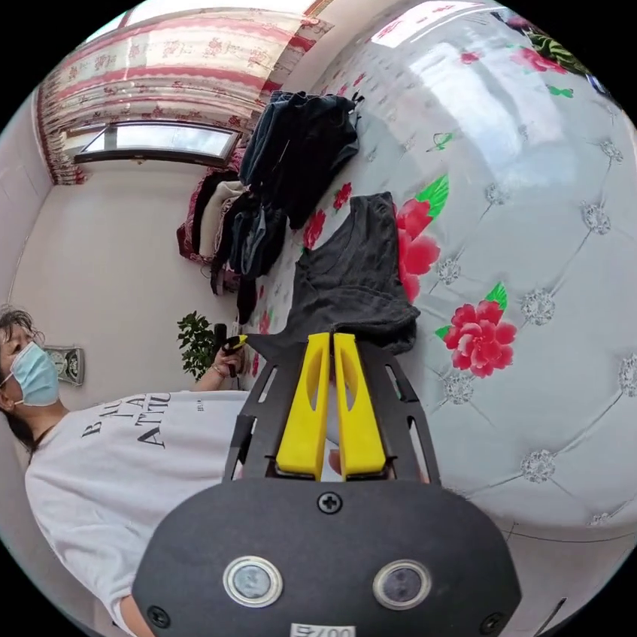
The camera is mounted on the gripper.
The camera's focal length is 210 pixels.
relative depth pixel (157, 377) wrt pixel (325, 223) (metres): 0.837
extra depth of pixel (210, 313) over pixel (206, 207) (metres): 0.953
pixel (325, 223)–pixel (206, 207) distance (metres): 0.616
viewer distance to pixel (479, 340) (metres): 0.197
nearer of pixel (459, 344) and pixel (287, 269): pixel (459, 344)
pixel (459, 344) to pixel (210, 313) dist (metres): 1.940
